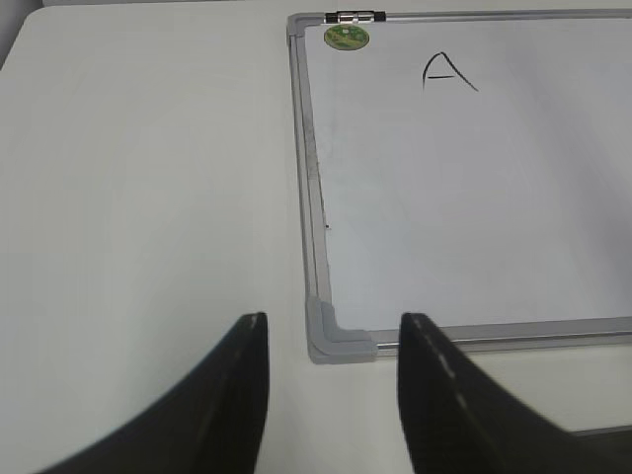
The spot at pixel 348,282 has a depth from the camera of 37.6 centimeters.
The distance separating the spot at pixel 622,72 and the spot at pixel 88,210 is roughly 57.1 centimeters.
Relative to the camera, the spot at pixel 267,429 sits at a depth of 31.4 centimeters.
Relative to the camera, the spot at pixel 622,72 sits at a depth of 54.3 centimeters.
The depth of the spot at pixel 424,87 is 52.4 centimeters.
